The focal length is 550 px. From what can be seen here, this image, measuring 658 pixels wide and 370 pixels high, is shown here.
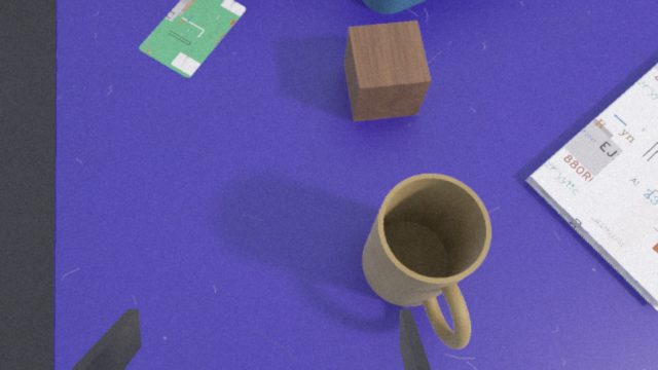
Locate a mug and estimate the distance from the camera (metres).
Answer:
[430,246], 0.419 metres

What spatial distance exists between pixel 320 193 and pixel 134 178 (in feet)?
0.483

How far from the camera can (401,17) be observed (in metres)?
0.495

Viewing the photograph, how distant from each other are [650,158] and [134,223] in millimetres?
413

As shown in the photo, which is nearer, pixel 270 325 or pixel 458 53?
pixel 270 325

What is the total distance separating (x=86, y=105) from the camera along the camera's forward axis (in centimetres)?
45.3

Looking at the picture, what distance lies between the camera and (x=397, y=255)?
16.38 inches

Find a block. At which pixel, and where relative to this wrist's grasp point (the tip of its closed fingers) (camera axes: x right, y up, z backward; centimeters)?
(386, 70), offset (6.0, 12.8, -25.4)

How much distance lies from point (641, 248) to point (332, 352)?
0.810 ft

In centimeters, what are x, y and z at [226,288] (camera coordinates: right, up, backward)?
(-7.6, -7.7, -40.7)

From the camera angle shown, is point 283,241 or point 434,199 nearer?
point 434,199

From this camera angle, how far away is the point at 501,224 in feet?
1.417

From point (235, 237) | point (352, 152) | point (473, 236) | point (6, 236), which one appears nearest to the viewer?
point (473, 236)

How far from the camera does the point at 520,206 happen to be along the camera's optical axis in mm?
438

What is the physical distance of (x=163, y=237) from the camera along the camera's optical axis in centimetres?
41.8

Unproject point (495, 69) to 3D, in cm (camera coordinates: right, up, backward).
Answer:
(14.5, 10.1, -48.0)

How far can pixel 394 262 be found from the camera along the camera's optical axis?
0.317 meters

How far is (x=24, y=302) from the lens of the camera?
3.396 ft

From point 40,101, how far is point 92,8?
2.644 feet

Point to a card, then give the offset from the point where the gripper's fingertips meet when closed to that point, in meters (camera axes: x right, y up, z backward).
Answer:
[191,33], offset (-0.103, 0.174, -0.321)
